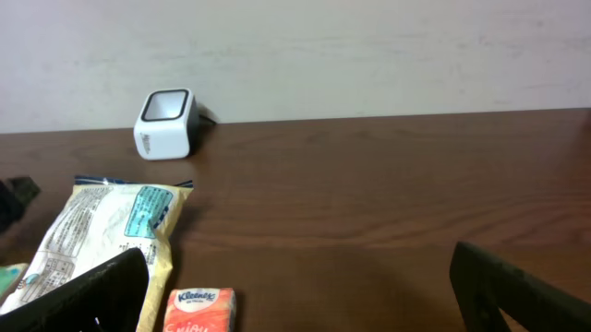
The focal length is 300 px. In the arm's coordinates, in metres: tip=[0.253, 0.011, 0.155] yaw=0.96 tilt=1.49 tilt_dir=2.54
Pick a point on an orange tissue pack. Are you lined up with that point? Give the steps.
Orange tissue pack: pixel (199, 307)
Spot straight below the gripper: below the picture
Gap right in the picture ~ -0.082 m
Gap up in the picture ~ 0.078 m
Picture right, in the arm's axes = (cos(yaw), sin(yaw)) = (cos(0.96), sin(0.96)) = (0.574, 0.819)
Picture up, in the arm's axes = (-sin(yaw), cos(yaw)) = (-0.819, 0.574)
Move = gap right * picture right + gap up * picture up = -0.082 * (0.574, 0.819) + 0.078 * (-0.819, 0.574) = (-0.111, -0.022) m
Target = tip + move = (0.253, 0.011) + (-0.111, -0.022) = (0.142, -0.011) m
Distance to move = sqrt((-0.111)**2 + (-0.022)**2) = 0.113 m
Lined up (within 0.02 m)? 0.113 >= 0.02, so no
